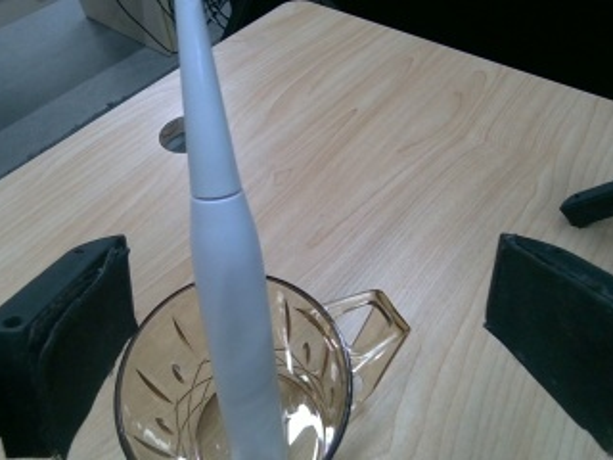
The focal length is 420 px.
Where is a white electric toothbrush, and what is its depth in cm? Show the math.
Location: (227, 250)
Edges: (192, 235), (253, 226)
Size in the image = sqrt((253 - 192)^2 + (235 - 226)^2) = 62 px
Real size: about 1.9 cm
Depth = focal length * real size / size in the image = 420 * 1.9 / 62 = 12.9 cm
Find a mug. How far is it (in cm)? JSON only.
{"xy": [173, 407], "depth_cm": 17.7}
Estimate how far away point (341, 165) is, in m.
0.322
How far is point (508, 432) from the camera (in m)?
0.206
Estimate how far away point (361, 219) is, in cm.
29.0
